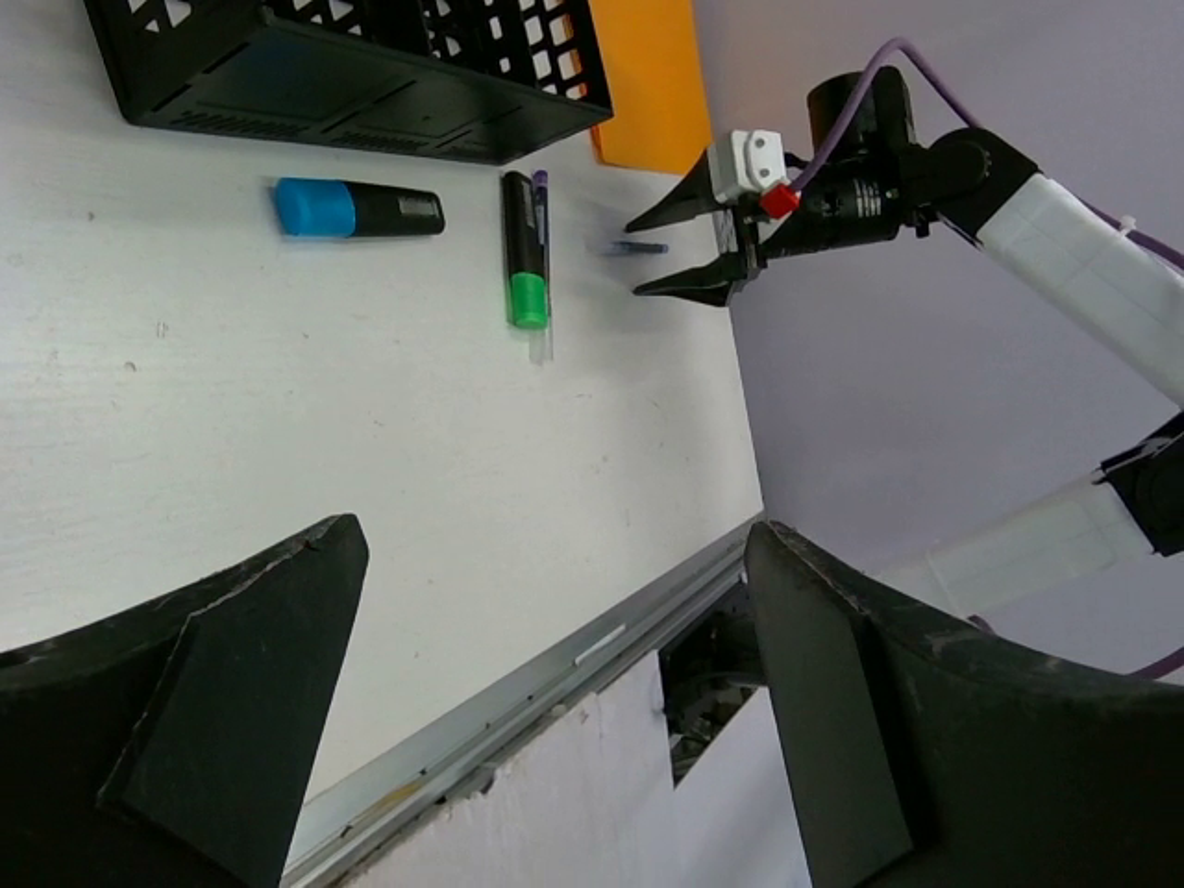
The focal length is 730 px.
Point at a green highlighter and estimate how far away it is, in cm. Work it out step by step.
Pixel: (528, 306)
Edges: (521, 174), (529, 329)
Apparent size = √((529 - 521)² + (329 - 174)²) = 155 px
Physical size ≈ 10.6 cm
Distance = focal length × physical size / apparent size = 730 × 10.6 / 155 = 49.9 cm
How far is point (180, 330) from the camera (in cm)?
28.5
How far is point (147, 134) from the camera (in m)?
0.283
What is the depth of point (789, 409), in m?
0.876
